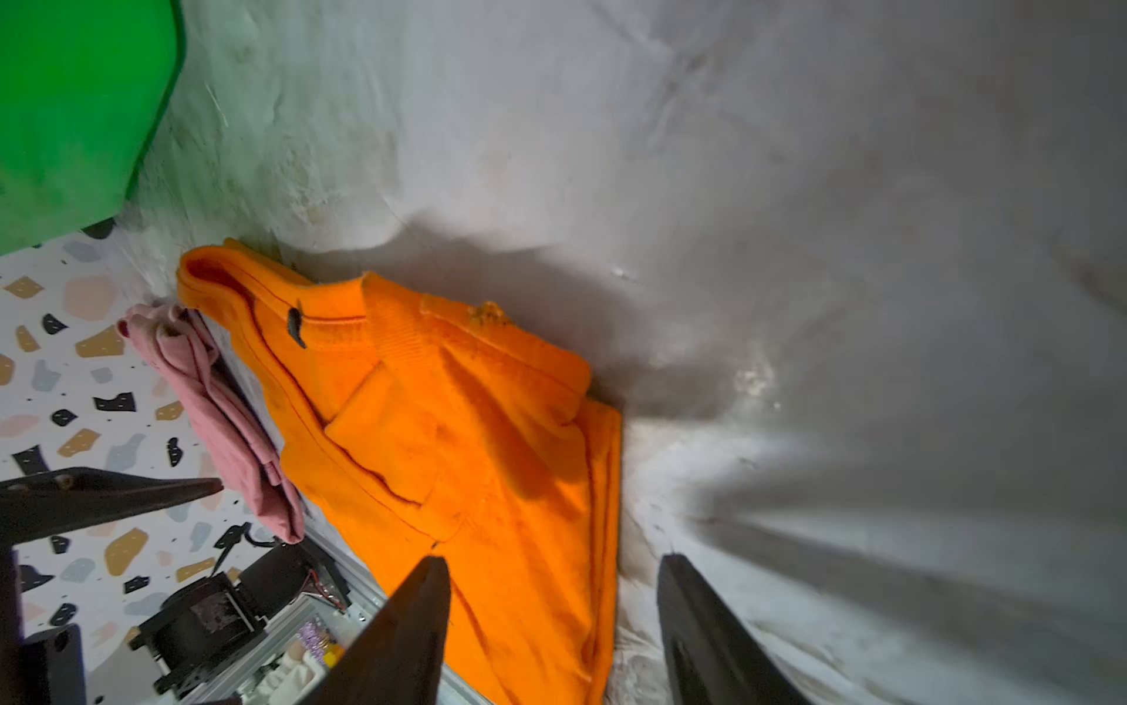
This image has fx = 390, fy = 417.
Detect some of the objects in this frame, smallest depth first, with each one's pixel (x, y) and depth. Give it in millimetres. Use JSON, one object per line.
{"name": "orange cloth garment", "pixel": [419, 426], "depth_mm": 129}
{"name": "pink cloth", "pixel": [175, 341], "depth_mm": 314}

